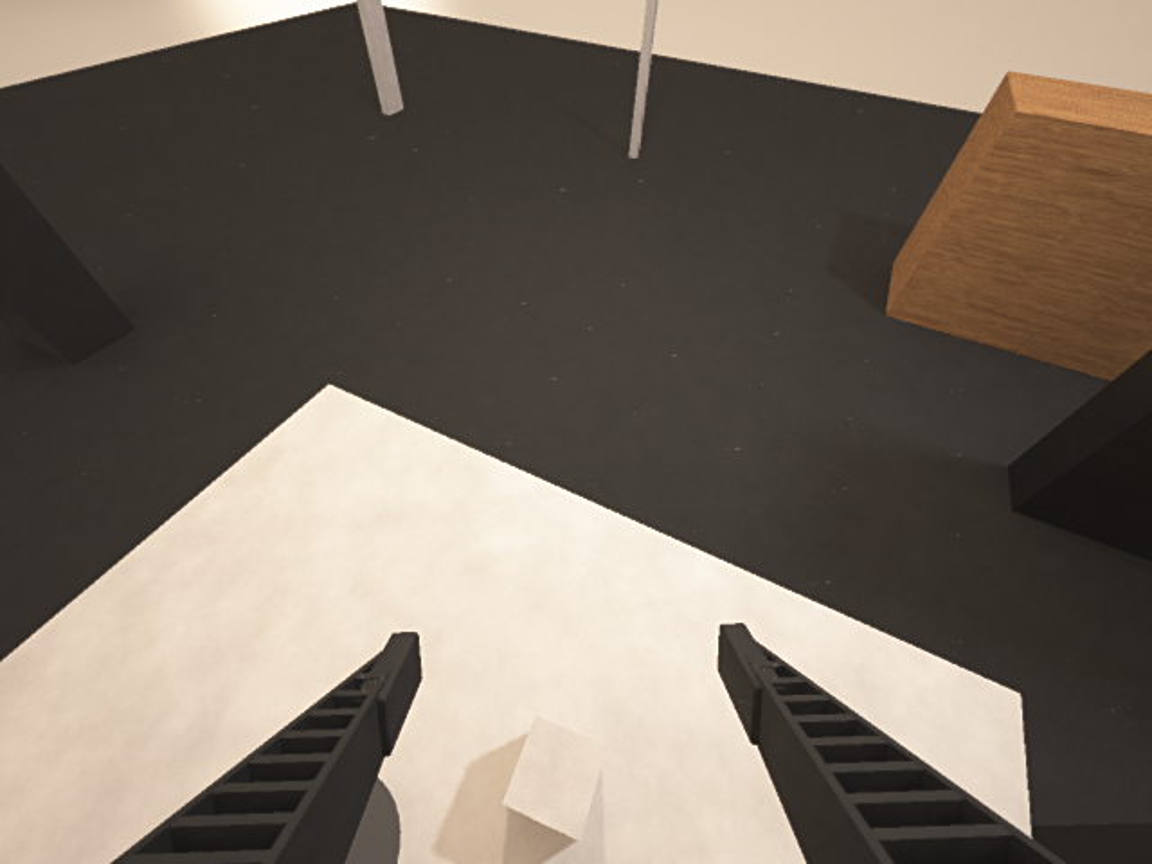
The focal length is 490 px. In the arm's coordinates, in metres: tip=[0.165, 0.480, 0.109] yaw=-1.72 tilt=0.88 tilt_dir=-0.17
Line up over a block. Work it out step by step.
Block: pixel (555, 778)
Spot straight below the gripper: (561, 743)
Gap right in the picture: about -0.004 m
Gap up in the picture: about -0.019 m
Picture right, in the arm's axes = (cos(yaw), sin(yaw)) = (cos(-1.72), sin(-1.72)) = (-0.149, -0.989)
Picture up, in the arm's axes = (-sin(yaw), cos(yaw)) = (0.989, -0.149)
Move = gap right * picture right + gap up * picture up = -0.004 * (-0.149, -0.989) + (-0.019) * (0.989, -0.149) = (-0.018, 0.007) m
Target = tip + move = (0.165, 0.480) + (-0.018, 0.007) = (0.147, 0.487) m
Length of the move = sqrt((-0.018)^2 + 0.007^2) = 0.019 m
Already lined up (within 0.02 m)? 0.019 < 0.02, so yes
